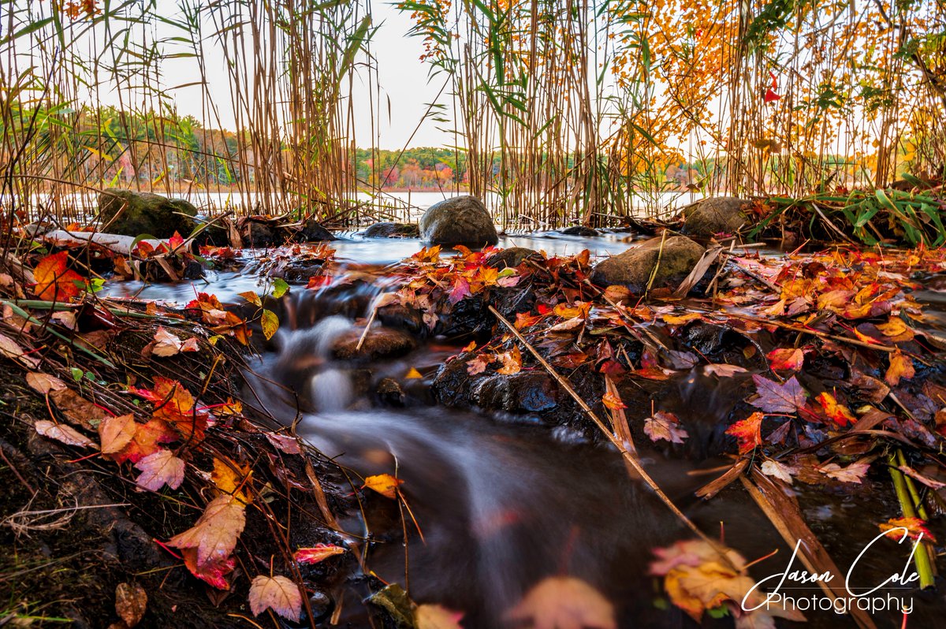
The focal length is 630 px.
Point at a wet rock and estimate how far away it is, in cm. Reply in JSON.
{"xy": [645, 263], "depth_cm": 151.2}
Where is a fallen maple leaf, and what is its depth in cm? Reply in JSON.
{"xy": [214, 530], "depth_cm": 59.6}
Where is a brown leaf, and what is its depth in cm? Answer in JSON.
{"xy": [63, 433], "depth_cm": 58.6}
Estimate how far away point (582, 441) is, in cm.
98.8
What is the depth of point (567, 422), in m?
1.028
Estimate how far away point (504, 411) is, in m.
1.083
